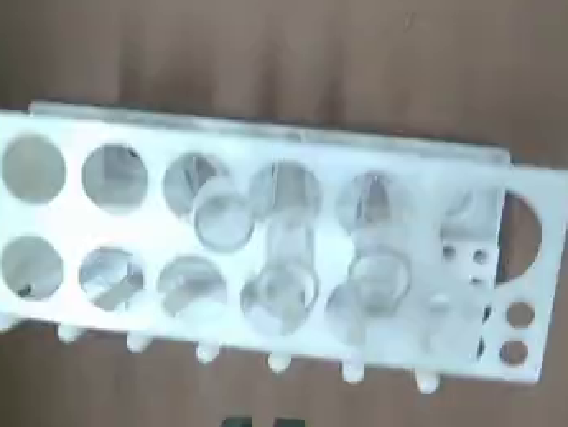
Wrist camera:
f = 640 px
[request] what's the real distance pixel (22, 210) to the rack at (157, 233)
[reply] Just about 4.6 cm.
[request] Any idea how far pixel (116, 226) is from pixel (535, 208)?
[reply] It's about 13.2 cm.
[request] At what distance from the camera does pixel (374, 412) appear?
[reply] 31.2 cm or so.
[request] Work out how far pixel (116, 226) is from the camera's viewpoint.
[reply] Somewhere near 20.8 cm.
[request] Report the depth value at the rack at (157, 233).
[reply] Roughly 20.7 cm from the viewpoint.
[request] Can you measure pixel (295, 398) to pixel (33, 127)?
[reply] Estimated: 18.4 cm.
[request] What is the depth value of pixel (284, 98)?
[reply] Close to 29.1 cm.
